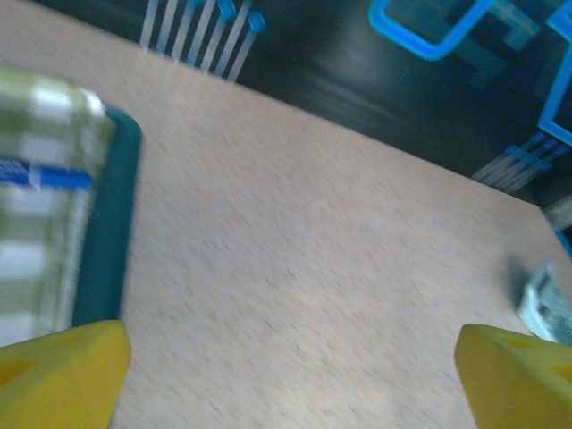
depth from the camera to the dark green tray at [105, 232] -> Roughly 26.1 centimeters
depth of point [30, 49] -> Roughly 33.0 centimeters
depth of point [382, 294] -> Roughly 37.7 centimeters
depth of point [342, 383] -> Roughly 29.4 centimeters
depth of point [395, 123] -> Roughly 54.4 centimeters
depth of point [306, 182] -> Roughly 42.0 centimeters
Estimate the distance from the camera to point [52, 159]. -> Roughly 26.8 centimeters
